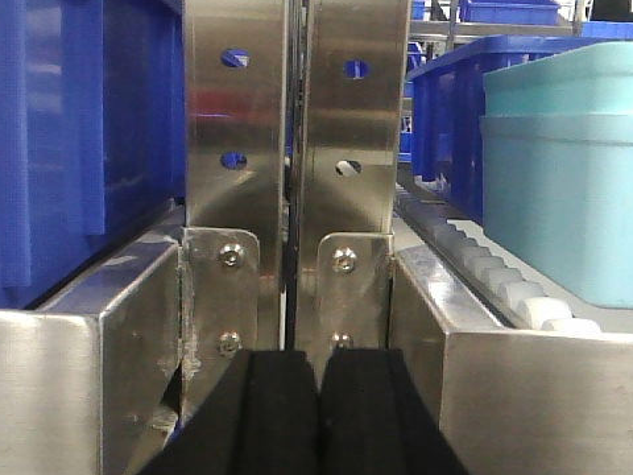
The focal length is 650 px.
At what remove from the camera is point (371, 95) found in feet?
1.016

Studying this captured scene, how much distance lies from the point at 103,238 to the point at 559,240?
10.14 inches

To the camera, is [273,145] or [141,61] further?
[141,61]

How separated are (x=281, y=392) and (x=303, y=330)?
24.5cm

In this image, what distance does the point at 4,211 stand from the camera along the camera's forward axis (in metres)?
0.260

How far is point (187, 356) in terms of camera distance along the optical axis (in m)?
0.334

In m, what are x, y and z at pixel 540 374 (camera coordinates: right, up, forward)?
(0.075, -0.045, 0.223)

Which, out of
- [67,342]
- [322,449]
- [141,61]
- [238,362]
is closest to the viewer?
[322,449]

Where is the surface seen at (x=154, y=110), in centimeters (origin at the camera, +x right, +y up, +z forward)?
(-12.8, 10.1, 51.0)

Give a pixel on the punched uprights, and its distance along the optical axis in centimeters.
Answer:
[297,116], 31.5 centimeters

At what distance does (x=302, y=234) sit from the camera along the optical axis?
0.331 meters

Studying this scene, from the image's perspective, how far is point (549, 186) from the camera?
378 mm

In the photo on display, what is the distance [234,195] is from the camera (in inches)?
12.45

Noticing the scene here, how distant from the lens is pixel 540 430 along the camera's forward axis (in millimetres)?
227

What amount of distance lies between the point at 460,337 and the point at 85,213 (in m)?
0.223

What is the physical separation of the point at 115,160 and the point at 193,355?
0.428 ft

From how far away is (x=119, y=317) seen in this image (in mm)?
226

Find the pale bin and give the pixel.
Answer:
(619, 176)

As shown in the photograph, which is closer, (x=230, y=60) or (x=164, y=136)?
(x=230, y=60)
